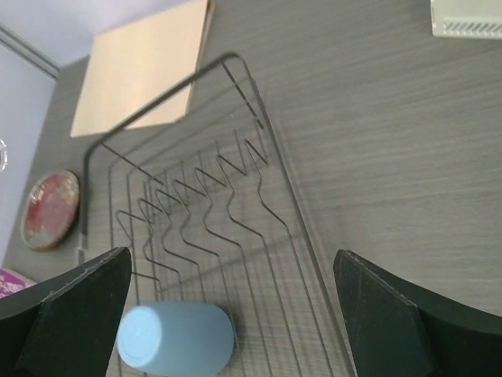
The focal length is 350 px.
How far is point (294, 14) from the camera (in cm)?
50.6
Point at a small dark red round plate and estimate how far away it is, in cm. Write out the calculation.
Position in the image: (50, 212)
Endpoints: (38, 250), (63, 170)
Apparent span = √((63 - 38)² + (250 - 170)²) = 84 px
Physical span ≈ 15.5 cm
Depth = focal length × physical span / apparent span = 350 × 15.5 / 84 = 64.6 cm
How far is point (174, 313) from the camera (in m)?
0.319
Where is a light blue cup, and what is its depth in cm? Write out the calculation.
Position in the image: (182, 339)
Endpoints: (174, 376), (177, 302)
Apparent span = √((177 - 174)² + (376 - 302)²) = 74 px
Physical span ≈ 6.5 cm
Depth = focal length × physical span / apparent span = 350 × 6.5 / 74 = 30.7 cm
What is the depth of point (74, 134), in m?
0.716
